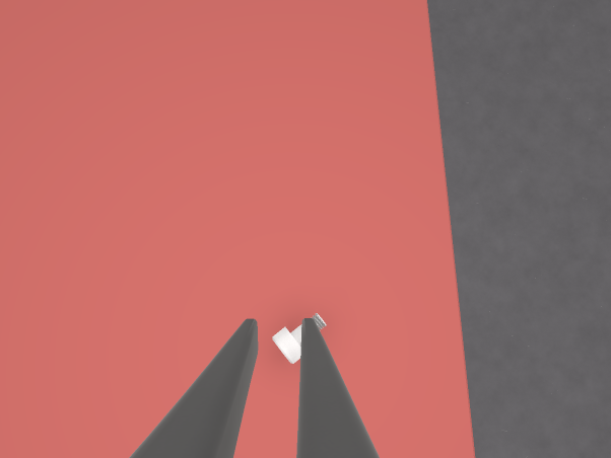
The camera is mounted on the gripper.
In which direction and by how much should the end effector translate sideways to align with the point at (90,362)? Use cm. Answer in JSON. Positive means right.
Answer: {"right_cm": -19.0}
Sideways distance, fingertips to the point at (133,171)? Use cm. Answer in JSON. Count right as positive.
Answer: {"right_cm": -16.4}
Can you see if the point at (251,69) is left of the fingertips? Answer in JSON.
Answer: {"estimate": true}
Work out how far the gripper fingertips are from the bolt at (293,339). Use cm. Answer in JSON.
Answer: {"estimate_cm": 28.7}
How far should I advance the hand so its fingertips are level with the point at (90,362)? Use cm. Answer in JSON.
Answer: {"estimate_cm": 28.1}
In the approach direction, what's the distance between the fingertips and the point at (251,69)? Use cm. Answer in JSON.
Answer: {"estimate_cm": 39.8}
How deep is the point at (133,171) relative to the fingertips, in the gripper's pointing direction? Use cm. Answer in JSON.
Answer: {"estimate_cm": 35.2}
